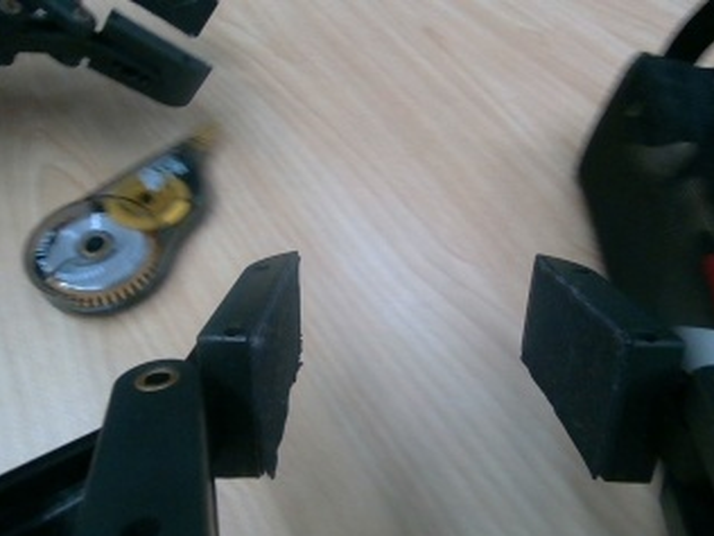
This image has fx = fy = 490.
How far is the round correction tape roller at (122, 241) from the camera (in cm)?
18.0
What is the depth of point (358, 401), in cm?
16.7
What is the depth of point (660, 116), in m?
0.161
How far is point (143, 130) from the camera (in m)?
0.236
